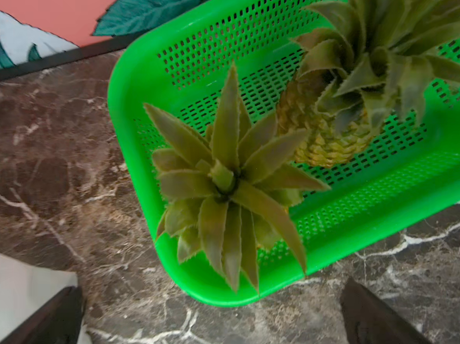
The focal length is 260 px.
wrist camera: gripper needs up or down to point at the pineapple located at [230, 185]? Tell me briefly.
Up, as the camera sees it.
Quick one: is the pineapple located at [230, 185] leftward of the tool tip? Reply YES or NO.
NO
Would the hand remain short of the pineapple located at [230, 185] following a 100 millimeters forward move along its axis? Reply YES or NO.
NO
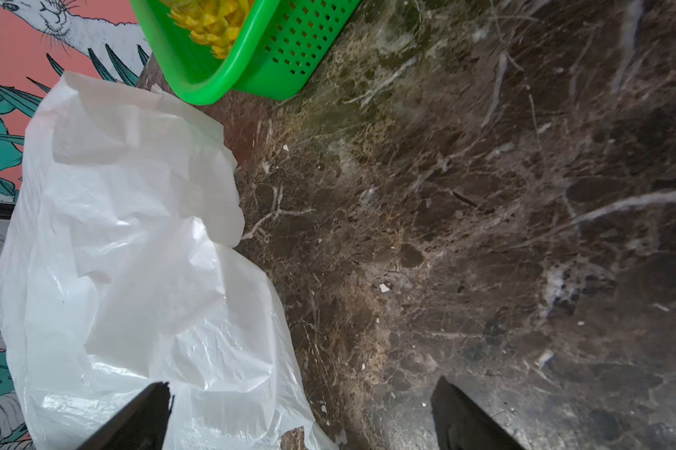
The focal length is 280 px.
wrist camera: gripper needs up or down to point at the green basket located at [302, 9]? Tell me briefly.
Up, as the camera sees it.
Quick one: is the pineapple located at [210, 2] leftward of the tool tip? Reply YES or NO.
YES
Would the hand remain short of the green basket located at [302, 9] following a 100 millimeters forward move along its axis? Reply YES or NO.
YES
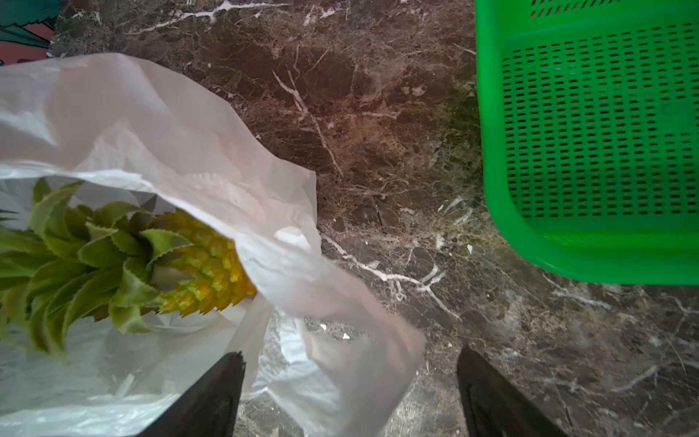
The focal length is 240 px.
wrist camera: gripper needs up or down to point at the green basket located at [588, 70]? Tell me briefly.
Up, as the camera sees it.
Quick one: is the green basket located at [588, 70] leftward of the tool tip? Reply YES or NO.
NO
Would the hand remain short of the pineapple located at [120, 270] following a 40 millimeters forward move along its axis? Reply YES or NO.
YES
